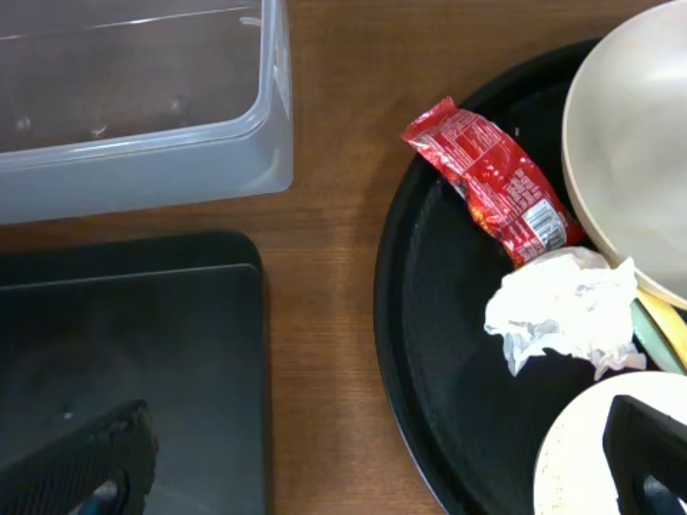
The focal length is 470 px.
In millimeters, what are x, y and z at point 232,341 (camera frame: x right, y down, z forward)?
(-67, 51, 292)

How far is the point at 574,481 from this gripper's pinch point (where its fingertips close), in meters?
0.159

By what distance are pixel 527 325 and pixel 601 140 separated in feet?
0.461

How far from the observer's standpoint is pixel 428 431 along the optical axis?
254 mm

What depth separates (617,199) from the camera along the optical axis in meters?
0.281

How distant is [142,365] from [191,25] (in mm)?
262

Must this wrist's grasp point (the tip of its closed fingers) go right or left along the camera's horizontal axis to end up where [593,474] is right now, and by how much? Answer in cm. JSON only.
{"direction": "right", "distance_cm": 10.7}

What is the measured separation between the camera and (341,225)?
0.308 meters

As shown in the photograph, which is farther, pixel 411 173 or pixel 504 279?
pixel 411 173

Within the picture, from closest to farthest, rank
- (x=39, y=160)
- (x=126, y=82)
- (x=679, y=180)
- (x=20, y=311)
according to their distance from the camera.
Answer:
(x=39, y=160) < (x=679, y=180) < (x=20, y=311) < (x=126, y=82)

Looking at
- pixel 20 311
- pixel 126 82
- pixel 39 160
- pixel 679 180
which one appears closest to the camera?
pixel 39 160

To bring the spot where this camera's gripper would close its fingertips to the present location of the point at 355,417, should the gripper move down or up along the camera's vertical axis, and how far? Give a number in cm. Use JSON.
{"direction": "down", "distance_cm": 5.9}

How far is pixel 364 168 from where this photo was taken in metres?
0.318

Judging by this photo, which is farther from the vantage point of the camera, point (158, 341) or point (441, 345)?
point (158, 341)

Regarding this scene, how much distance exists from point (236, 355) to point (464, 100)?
0.217 m

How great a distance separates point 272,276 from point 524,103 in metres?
0.206

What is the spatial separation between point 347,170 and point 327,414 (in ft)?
0.518

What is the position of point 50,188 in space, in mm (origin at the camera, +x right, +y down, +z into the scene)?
(-165, -39, 276)

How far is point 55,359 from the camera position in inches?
12.02

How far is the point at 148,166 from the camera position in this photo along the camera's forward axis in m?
0.255

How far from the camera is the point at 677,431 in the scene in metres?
0.070

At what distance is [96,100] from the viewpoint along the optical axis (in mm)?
365

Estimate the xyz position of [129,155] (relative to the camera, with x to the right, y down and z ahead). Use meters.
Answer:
(-0.105, -0.050, 0.238)

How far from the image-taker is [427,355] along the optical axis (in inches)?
10.66

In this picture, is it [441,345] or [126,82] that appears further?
[126,82]

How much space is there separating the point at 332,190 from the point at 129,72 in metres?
0.192

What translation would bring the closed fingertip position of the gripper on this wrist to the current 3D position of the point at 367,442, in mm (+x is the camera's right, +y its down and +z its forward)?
(6, 72, 170)
